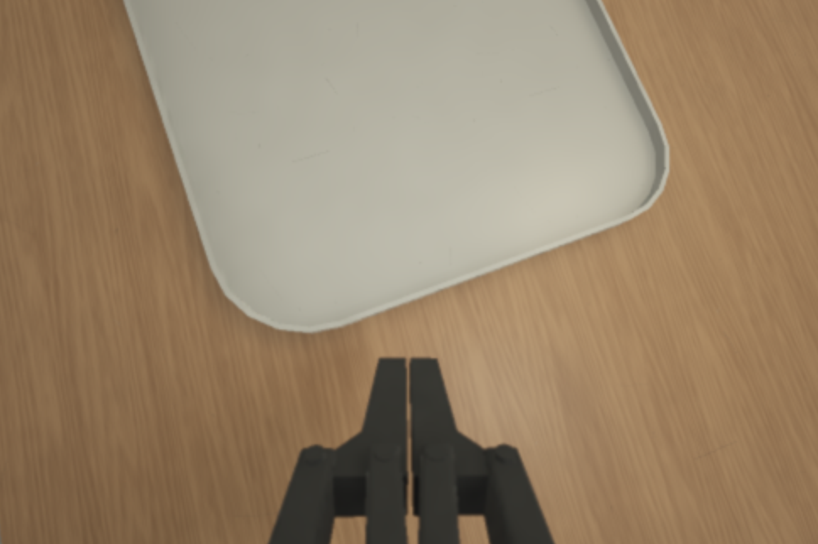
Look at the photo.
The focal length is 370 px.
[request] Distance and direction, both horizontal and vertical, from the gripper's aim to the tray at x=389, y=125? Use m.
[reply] 0.008 to the left, 0.085 up
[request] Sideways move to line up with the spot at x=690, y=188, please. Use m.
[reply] 0.172 to the right
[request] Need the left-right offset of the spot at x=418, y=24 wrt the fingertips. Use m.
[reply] 0.009 to the right
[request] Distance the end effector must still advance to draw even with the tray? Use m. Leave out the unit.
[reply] 0.110
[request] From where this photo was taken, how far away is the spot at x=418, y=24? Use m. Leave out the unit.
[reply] 0.212
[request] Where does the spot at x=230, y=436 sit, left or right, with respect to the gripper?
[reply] left
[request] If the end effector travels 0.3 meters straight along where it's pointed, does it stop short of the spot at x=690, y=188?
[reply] No
